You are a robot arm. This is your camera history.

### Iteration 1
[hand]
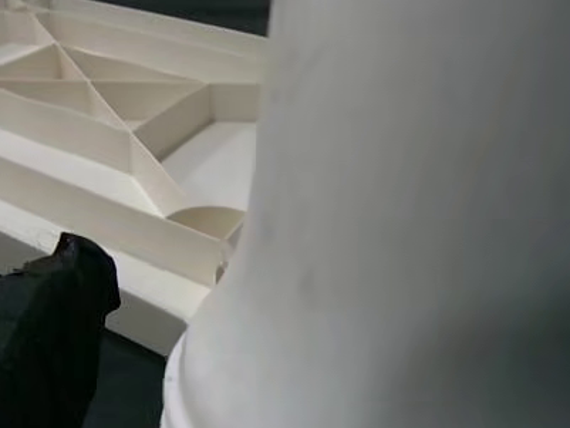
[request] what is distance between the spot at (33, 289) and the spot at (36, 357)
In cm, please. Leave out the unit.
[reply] 1.1

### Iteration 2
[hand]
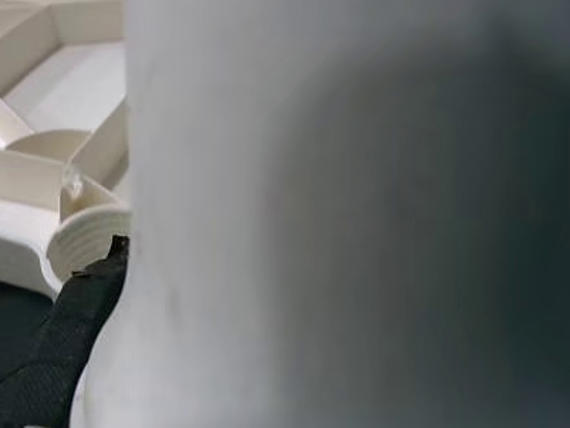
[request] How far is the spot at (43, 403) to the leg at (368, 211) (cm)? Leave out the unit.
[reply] 4.3
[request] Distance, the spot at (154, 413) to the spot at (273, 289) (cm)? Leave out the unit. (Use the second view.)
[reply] 2.0
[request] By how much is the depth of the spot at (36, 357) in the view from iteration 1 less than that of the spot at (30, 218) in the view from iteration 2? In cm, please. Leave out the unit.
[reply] 21.3
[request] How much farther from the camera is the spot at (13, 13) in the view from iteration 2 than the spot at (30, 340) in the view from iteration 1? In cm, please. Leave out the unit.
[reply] 37.3
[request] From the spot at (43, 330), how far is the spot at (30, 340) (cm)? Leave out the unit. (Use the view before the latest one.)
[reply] 0.4
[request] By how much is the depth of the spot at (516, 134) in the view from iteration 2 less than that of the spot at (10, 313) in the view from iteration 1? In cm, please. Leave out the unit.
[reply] 2.0
